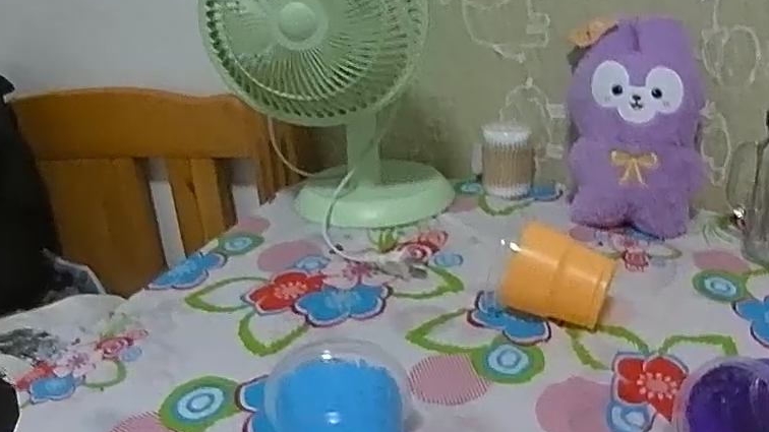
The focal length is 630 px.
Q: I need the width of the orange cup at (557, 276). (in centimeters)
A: 7.5 centimeters
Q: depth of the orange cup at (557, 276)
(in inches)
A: 16.5 inches
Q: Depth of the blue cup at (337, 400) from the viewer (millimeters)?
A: 289 millimeters
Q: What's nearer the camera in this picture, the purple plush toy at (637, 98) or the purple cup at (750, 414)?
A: The purple cup
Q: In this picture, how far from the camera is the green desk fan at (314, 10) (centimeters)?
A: 48.5 centimeters
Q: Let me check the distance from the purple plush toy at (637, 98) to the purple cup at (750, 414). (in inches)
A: 13.5 inches
